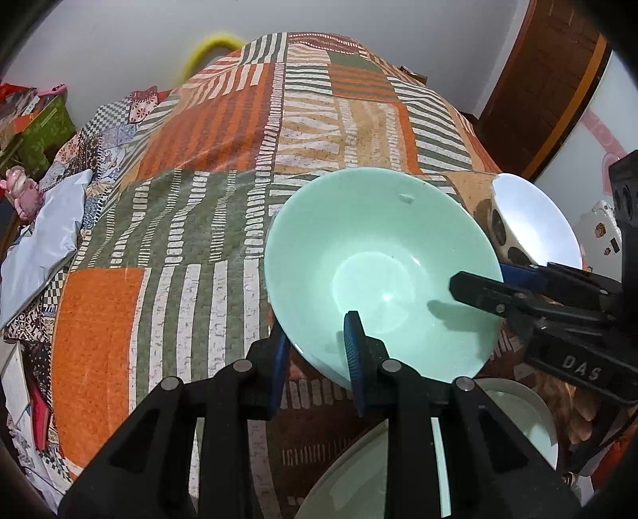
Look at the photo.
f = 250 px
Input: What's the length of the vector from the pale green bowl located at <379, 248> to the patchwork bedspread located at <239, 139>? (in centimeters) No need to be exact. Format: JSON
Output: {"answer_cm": 20}
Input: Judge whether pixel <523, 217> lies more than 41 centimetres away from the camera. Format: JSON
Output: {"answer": false}
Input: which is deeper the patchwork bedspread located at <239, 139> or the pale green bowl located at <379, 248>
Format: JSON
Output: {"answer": "patchwork bedspread"}
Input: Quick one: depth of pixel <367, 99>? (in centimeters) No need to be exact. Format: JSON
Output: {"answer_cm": 33}
